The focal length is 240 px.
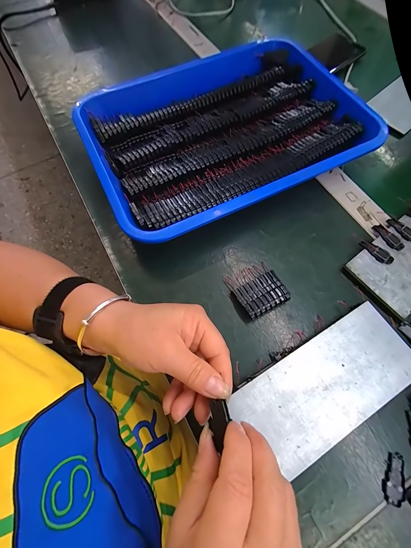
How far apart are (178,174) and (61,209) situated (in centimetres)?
124.6

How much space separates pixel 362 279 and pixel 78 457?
1.033 feet

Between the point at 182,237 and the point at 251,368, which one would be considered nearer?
the point at 251,368

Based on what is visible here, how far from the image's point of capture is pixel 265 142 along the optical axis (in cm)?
32.3

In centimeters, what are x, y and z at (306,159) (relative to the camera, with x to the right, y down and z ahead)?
(12.7, -14.4, 30.6)

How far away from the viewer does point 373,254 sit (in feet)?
0.93

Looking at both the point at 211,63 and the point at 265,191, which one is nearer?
the point at 265,191

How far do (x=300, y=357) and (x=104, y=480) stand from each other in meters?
0.19

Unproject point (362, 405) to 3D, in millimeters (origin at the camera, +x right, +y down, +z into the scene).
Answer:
(142, 120, 221)

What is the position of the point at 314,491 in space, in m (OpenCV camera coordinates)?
(0.094, 0.187, 0.209)

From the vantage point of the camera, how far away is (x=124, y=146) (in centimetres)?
34.8

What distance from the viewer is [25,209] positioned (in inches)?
53.36

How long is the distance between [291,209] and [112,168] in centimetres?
24.0

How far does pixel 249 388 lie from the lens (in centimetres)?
22.7

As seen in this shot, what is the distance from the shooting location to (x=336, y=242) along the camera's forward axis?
0.995 ft

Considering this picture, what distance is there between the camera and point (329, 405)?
0.22 metres

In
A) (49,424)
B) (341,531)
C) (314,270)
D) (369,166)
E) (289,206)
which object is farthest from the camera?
(369,166)

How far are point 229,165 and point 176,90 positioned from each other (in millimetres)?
174

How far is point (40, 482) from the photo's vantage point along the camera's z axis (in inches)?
6.22

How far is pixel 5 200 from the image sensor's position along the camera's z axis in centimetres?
140.1

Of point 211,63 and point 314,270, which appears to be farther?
point 211,63

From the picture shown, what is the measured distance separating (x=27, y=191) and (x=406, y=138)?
164.6cm

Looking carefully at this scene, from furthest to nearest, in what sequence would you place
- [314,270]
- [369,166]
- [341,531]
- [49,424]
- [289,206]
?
[369,166]
[289,206]
[314,270]
[341,531]
[49,424]
